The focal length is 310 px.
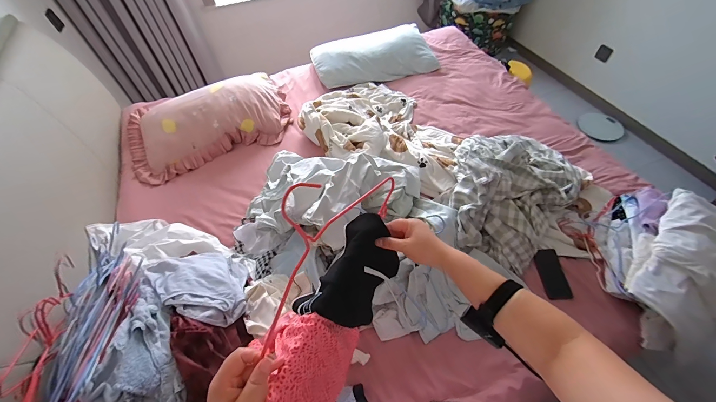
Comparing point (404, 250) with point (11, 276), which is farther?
point (11, 276)

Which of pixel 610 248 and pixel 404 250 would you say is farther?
pixel 610 248

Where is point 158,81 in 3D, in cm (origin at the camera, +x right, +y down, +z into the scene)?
(-140.3, -83.9, 216.6)

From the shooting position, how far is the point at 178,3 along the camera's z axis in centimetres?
192.0

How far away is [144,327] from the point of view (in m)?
0.681

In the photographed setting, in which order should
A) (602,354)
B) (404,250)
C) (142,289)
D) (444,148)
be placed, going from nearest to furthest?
(602,354) < (404,250) < (142,289) < (444,148)

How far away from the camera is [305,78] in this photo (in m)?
1.711

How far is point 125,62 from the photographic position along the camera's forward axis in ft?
6.581

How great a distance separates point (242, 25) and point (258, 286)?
2.171 meters

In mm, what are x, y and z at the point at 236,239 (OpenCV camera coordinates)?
(-435, 139, 1103)

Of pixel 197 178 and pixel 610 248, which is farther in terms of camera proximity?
pixel 197 178

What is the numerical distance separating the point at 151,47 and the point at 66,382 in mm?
2077

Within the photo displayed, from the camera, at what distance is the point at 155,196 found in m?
1.248

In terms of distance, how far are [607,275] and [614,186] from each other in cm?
40.6

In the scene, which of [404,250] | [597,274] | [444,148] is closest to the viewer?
[404,250]

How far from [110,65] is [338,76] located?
5.098 feet

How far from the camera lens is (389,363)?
86.1 centimetres

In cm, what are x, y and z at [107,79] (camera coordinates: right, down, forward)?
(-163.8, -79.9, 201.5)

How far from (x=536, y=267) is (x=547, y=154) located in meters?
0.517

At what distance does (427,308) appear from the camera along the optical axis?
36.75 inches

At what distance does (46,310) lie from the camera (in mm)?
657

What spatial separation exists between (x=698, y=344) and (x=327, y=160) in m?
1.208

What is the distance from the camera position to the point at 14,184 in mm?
898
